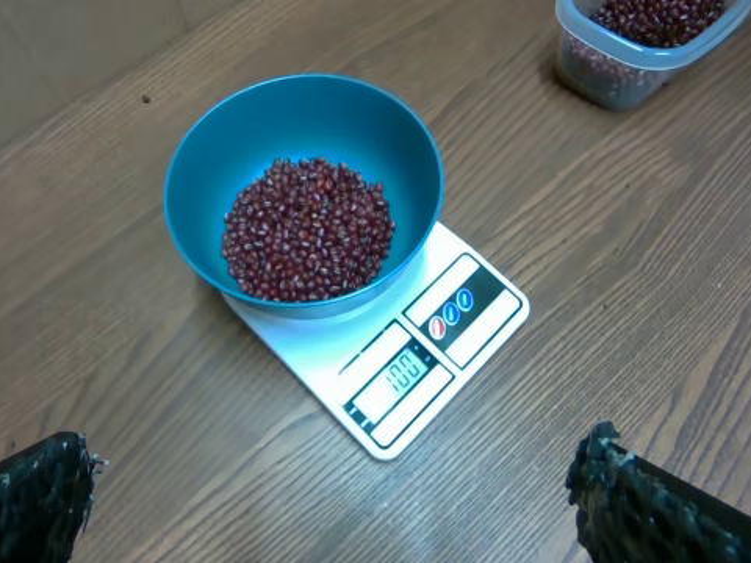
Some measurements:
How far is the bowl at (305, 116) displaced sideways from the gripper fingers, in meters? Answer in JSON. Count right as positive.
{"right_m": -0.023}
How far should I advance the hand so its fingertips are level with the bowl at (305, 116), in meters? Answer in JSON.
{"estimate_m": 0.305}
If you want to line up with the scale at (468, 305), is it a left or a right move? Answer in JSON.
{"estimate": "right"}
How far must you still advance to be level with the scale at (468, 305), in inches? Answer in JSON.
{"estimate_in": 9.3}
